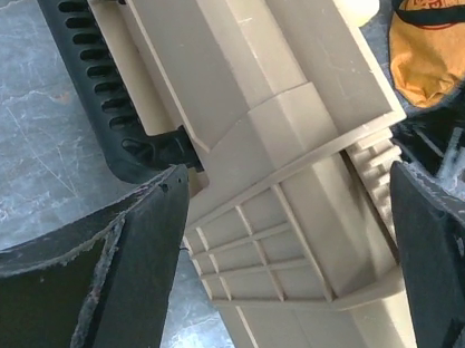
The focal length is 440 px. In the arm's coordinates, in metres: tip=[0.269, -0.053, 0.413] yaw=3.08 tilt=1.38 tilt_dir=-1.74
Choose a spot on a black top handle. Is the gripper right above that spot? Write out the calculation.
Black top handle: at (99, 61)
Spot straight below the gripper: (105, 291)
Gap right in the image ≈ -0.064 m
Gap up in the image ≈ 0.082 m
Image right, in the arm's axes = (cos(yaw), sin(yaw)) = (cos(3.08), sin(3.08)) = (-0.998, 0.062)
Image up, in the arm's axes = (-sin(yaw), cos(yaw)) = (-0.062, -0.998)
Move = gap right · image right + gap up · image up = -0.064 · (-0.998, 0.062) + 0.082 · (-0.062, -0.998) = (0.059, -0.086) m
Goal = tip + move = (0.269, -0.053) + (0.059, -0.086) = (0.328, -0.139) m
Length of the move = √(0.059² + (-0.086)²) = 0.104 m
Lined up (within 0.02 m)? 0.104 ≥ 0.02, so no
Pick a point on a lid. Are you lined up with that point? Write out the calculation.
Lid: at (267, 138)
Spot straight below the gripper: (105, 291)
Gap right in the image ≈ 0.004 m
Gap up in the image ≈ 0.024 m
Image right, in the arm's axes = (cos(yaw), sin(yaw)) = (cos(3.08), sin(3.08)) = (-0.998, 0.062)
Image up, in the arm's axes = (-sin(yaw), cos(yaw)) = (-0.062, -0.998)
Move = gap right · image right + gap up · image up = 0.004 · (-0.998, 0.062) + 0.024 · (-0.062, -0.998) = (-0.005, -0.024) m
Goal = tip + move = (0.269, -0.053) + (-0.005, -0.024) = (0.264, -0.077) m
Length of the move = √((-0.005)² + (-0.024)²) = 0.025 m
Lined up (within 0.02 m)? 0.025 ≥ 0.02, so no
